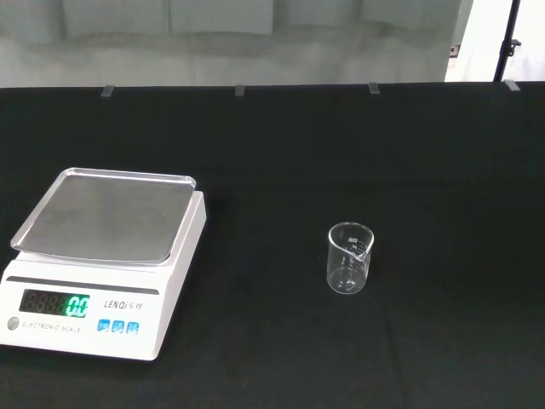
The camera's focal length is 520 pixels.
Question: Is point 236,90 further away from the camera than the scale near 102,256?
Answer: yes

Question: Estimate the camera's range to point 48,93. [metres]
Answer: 1.016 metres

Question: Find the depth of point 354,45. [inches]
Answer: 50.2 inches

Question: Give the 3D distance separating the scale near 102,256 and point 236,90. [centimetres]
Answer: 53.9 centimetres

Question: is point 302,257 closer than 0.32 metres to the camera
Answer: no

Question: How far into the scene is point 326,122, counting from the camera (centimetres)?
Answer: 94.8 centimetres

